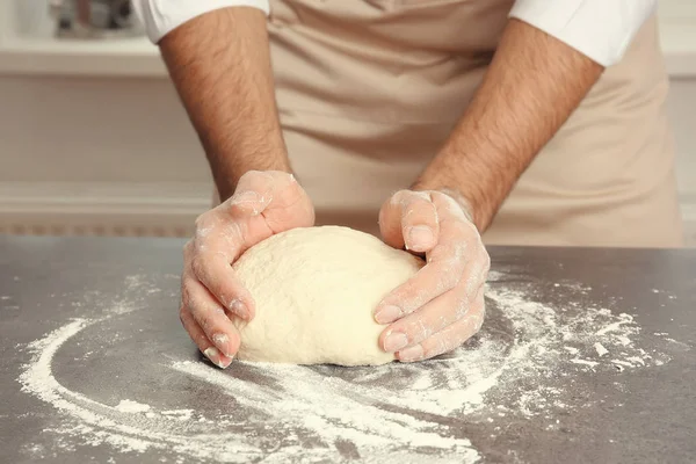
* **the ball of dough z-depth:** 1.36 metres
* **the ball of dough width (real):** 0.18 metres
